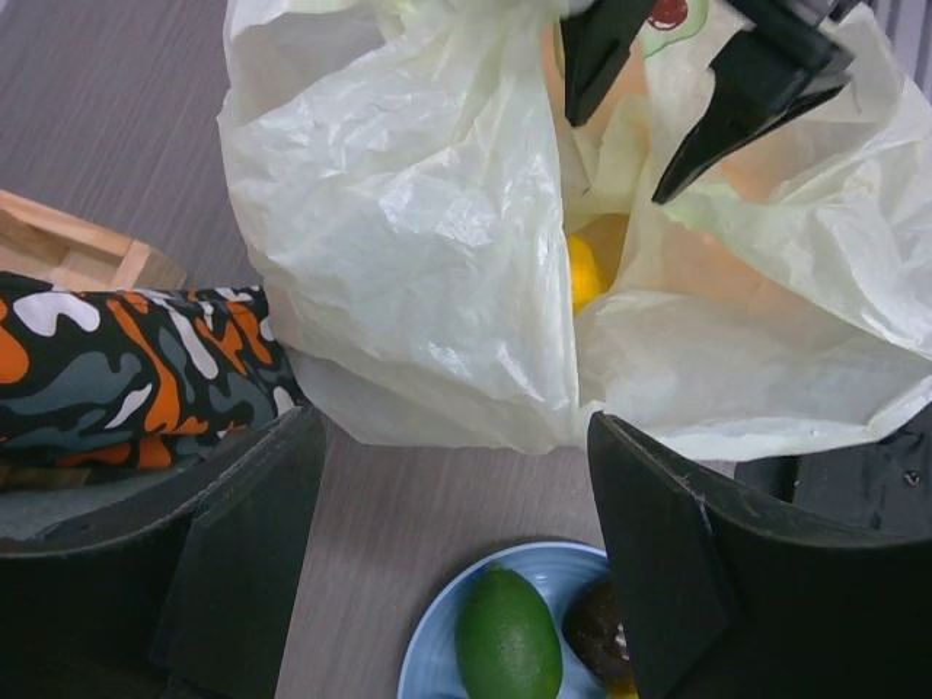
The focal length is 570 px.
side-to-side offset of the camouflage cloth at 134,379 from fingertips
No need to be exact. Don't use digits.
left one hundred forty millimetres

distance left right from fingers to the plate at 561,568? No need to be exact. Don't use digits.
right sixty-five millimetres

Along the approach vector, what's the offset from the TCP to the camouflage cloth at 134,379? No need to be exact. Don't use digits.
sixty-eight millimetres

gripper pushed 20 millimetres where it points... still short of the plate at 561,568? Return a boolean.
true

